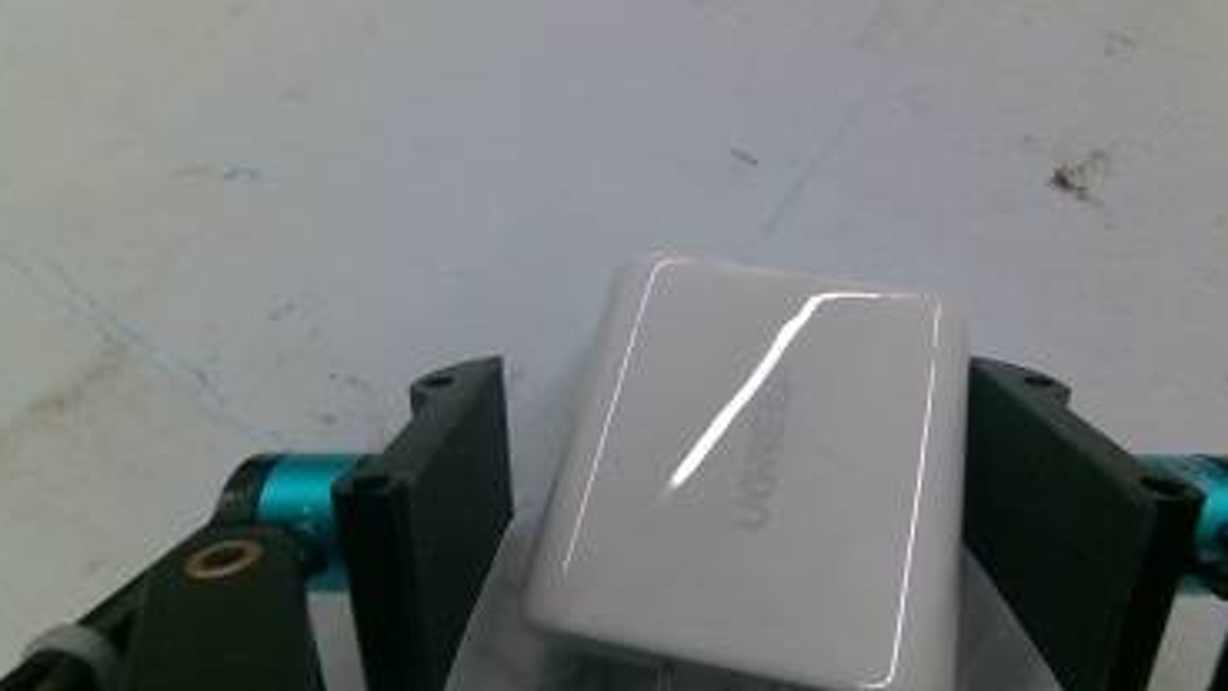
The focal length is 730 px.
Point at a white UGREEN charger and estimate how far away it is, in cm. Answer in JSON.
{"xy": [749, 542], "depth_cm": 7.6}
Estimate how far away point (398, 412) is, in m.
0.117
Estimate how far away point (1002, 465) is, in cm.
8.1
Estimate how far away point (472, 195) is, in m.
0.135
